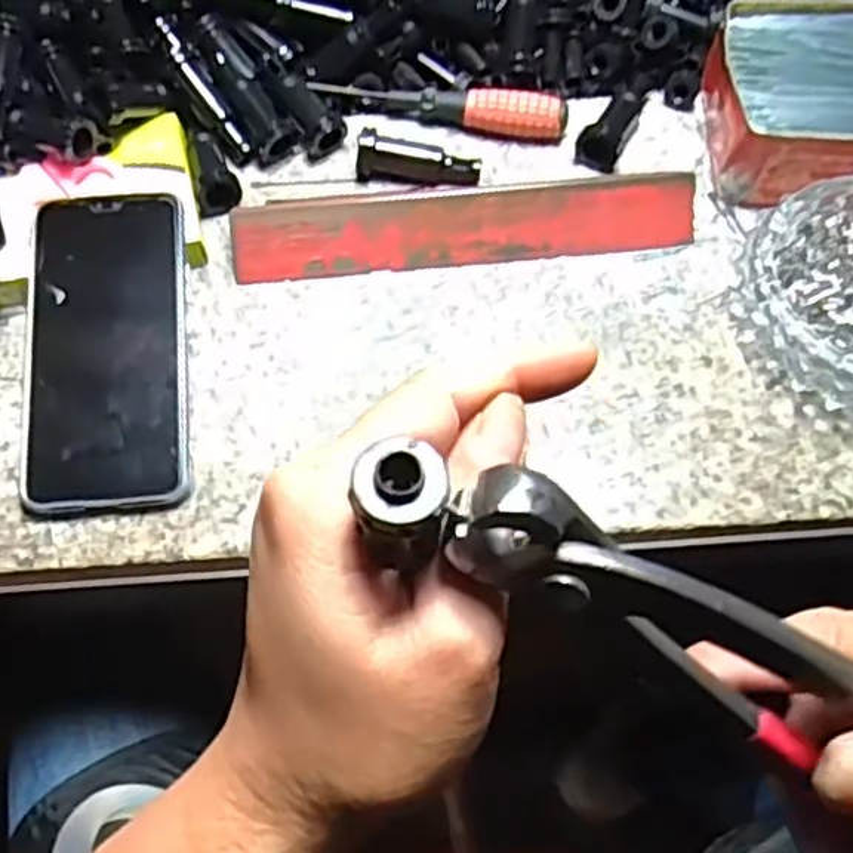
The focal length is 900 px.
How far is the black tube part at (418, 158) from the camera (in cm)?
47.7
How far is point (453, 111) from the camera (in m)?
0.481
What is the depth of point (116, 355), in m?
0.417
